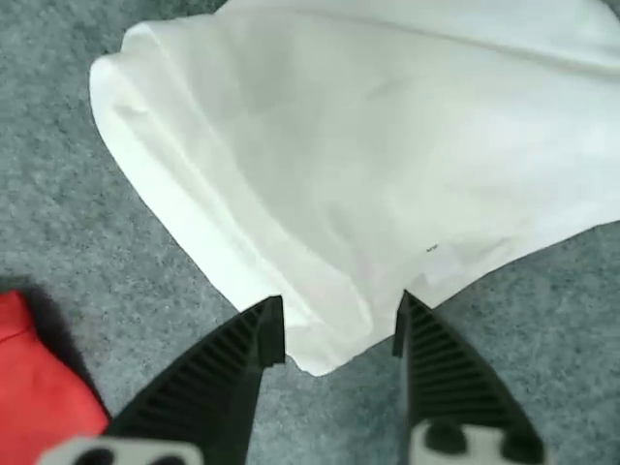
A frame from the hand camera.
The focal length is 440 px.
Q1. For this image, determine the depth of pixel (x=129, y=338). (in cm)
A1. Estimated at 20.8 centimeters.

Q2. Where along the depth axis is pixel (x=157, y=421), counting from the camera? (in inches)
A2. Estimated at 3.2 inches.

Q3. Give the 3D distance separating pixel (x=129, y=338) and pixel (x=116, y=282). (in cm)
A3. Roughly 2.9 centimeters in a straight line.

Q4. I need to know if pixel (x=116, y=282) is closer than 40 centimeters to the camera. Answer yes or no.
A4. Yes

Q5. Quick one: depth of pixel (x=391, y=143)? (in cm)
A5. Looks like 15.7 centimeters.

